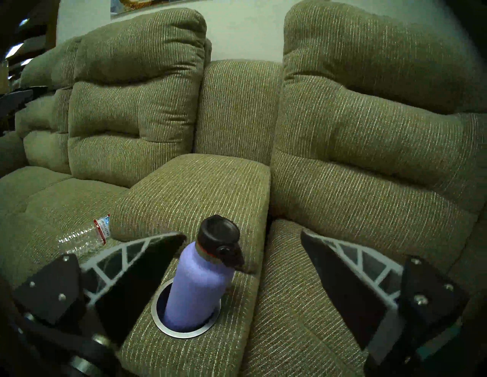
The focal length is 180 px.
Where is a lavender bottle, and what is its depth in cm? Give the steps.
Pixel: (208, 261)
Edge pixels: (179, 261), (225, 290)
Size in pixels = sqrt((225 - 179)^2 + (290 - 261)^2) = 54 px
True size: about 6.6 cm
Depth = focal length * true size / size in pixels = 180 * 6.6 / 54 = 22.0 cm
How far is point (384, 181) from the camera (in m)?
0.43
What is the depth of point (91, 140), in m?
0.67
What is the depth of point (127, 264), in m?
0.06
